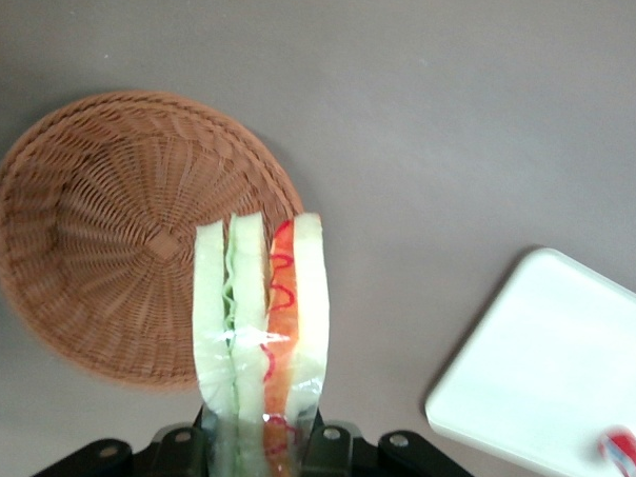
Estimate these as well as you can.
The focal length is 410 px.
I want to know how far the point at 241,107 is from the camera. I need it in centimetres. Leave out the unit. 39.8
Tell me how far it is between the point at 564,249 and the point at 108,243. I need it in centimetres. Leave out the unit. 50.0
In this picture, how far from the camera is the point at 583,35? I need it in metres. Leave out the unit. 0.408
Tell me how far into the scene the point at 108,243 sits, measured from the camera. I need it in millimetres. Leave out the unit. 408
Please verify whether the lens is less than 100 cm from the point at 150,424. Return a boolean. true
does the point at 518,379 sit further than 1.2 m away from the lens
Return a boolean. false
